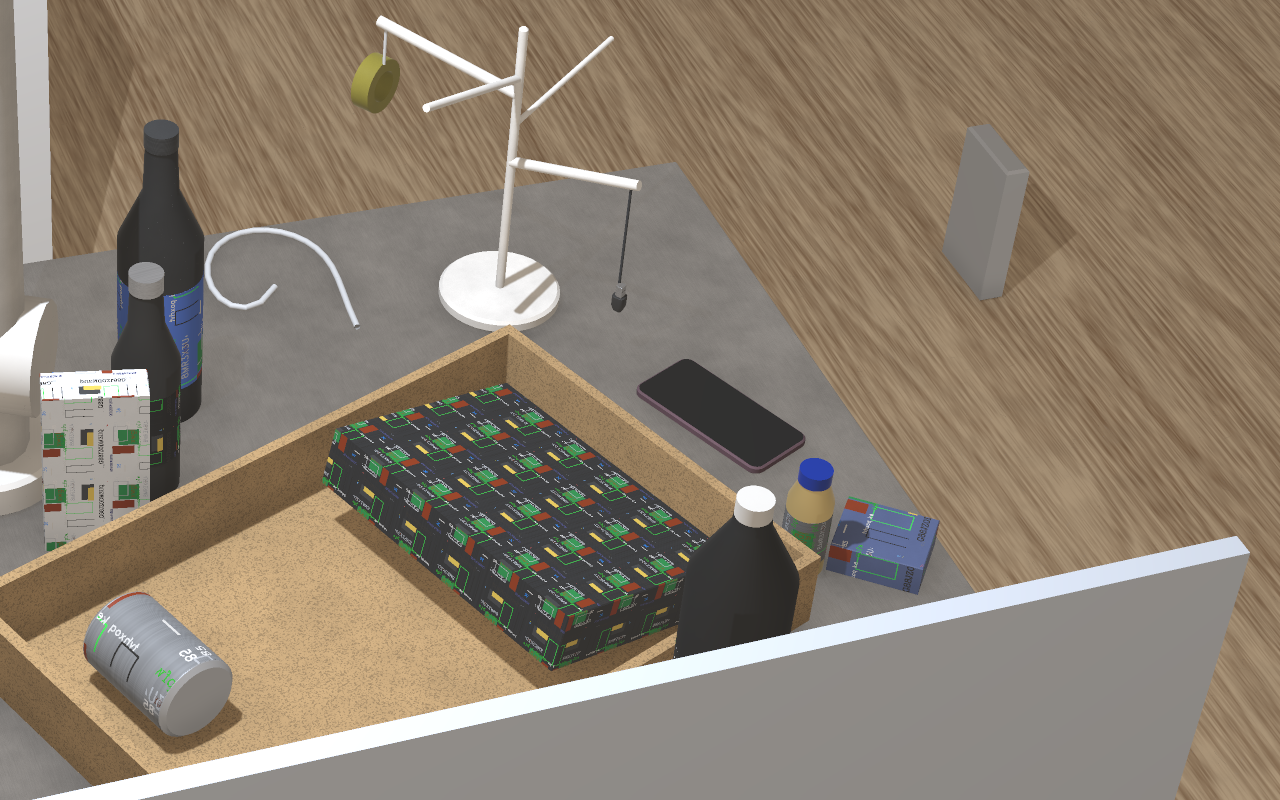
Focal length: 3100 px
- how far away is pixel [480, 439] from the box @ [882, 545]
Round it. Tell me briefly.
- 0.4 m
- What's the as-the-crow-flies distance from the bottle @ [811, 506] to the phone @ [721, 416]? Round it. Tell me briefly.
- About 0.2 m apart.
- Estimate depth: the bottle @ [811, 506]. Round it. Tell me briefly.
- Roughly 2.7 m from the viewpoint.
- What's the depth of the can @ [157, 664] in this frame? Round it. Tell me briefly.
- 2.5 m from the camera.
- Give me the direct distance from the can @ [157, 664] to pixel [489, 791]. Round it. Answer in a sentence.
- My estimate is 0.4 m.
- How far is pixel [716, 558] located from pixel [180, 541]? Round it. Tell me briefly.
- Somewhere around 0.5 m.
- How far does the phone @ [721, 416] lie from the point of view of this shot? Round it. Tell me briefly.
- Roughly 2.9 m from the viewpoint.
